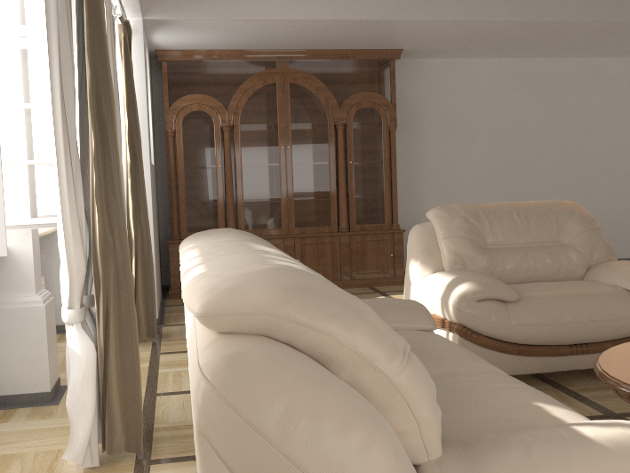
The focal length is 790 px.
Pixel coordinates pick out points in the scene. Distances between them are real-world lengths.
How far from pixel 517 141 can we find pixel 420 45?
1785 mm

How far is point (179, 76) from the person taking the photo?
7321 millimetres

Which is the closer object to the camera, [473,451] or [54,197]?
[473,451]

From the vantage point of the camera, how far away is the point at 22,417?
3.74 metres

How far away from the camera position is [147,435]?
3.40 meters

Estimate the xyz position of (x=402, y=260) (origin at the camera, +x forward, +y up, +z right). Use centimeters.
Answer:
(775, -24, 86)

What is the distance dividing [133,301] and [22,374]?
48.7 inches

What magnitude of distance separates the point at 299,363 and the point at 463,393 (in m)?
0.88

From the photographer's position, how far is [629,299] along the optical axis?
391cm

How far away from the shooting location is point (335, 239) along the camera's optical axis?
7630 millimetres

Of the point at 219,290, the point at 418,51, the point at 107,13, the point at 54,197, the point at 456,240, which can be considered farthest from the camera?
the point at 418,51

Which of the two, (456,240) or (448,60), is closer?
(456,240)

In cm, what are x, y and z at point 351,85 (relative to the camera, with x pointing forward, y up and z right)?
(761, 146, 35)

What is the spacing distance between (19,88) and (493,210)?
261 centimetres

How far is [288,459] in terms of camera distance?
1.28 meters

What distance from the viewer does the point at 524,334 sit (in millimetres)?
3783

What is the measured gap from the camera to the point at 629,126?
876 cm

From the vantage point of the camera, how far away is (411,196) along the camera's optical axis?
8364 mm

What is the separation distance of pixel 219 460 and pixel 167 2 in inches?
201

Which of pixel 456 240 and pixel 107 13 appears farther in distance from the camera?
pixel 107 13

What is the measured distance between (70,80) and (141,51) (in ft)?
10.9

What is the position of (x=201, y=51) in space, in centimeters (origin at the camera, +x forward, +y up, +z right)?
(729, 171, -105)

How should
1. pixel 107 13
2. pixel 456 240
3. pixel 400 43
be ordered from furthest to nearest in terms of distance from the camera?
pixel 400 43 > pixel 107 13 > pixel 456 240
